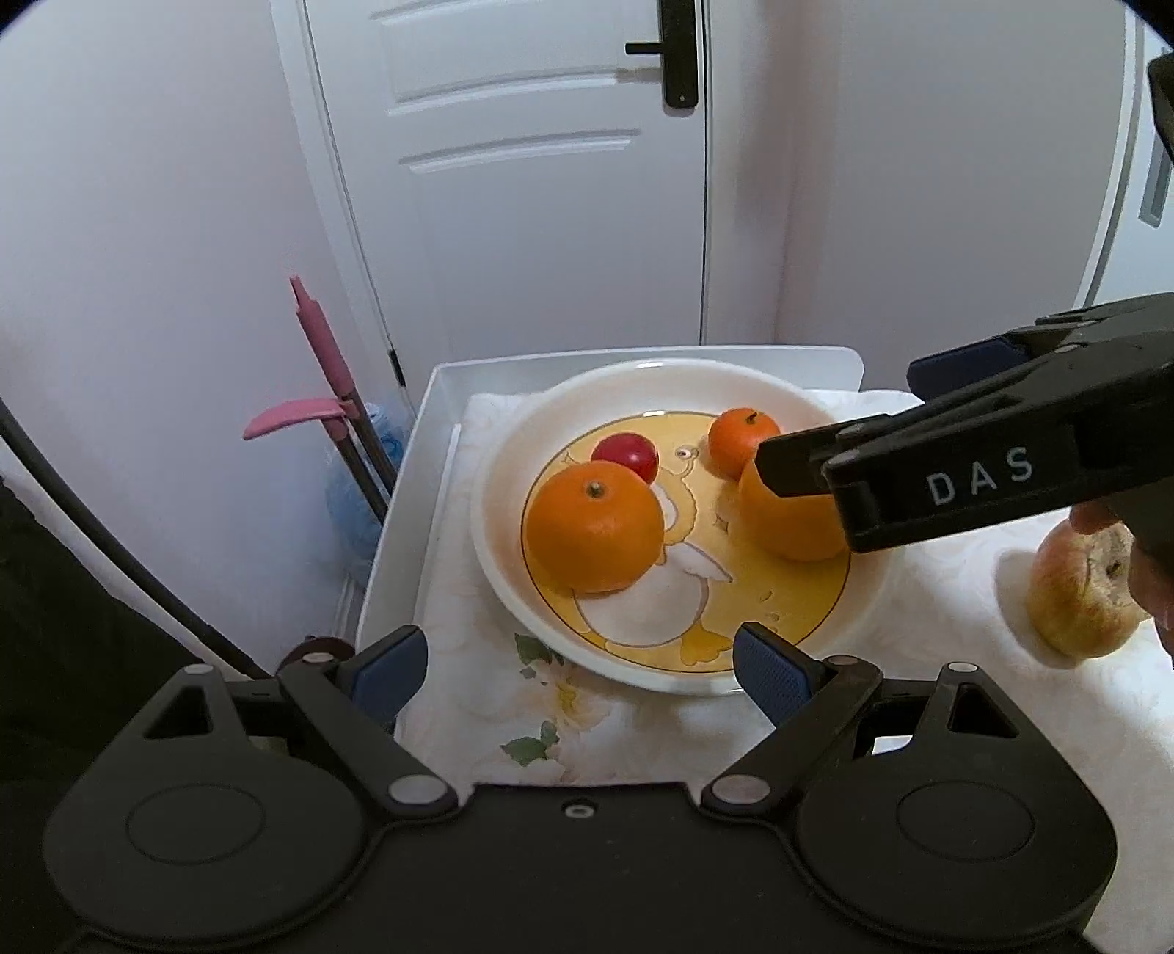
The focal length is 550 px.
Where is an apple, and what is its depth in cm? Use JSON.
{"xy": [637, 445], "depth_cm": 26.3}
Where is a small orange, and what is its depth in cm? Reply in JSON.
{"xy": [593, 528], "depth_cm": 21.0}
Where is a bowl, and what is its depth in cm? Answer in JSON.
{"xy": [662, 634], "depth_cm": 22.1}
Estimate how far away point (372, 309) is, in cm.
115.4
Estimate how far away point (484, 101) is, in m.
0.83
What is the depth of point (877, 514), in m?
0.11
